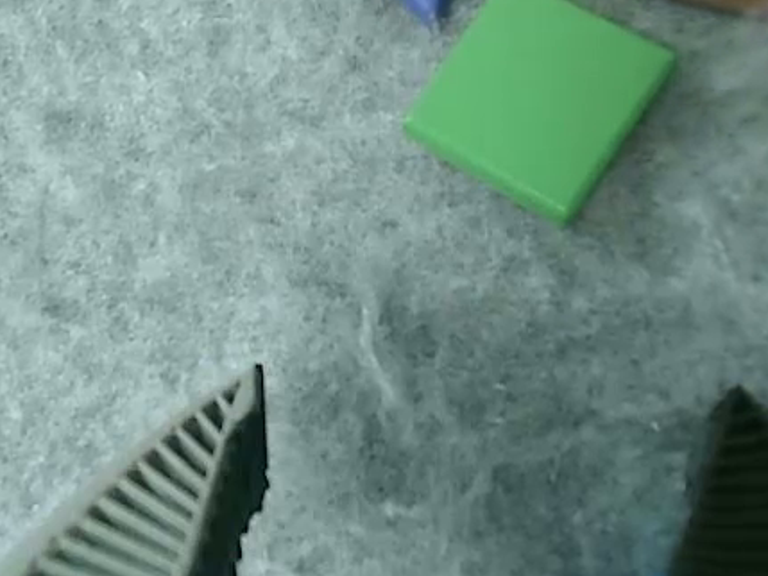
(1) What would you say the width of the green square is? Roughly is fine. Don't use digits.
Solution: Thirty-four millimetres.
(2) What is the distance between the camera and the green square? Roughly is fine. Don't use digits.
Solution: One hundred forty-three millimetres.
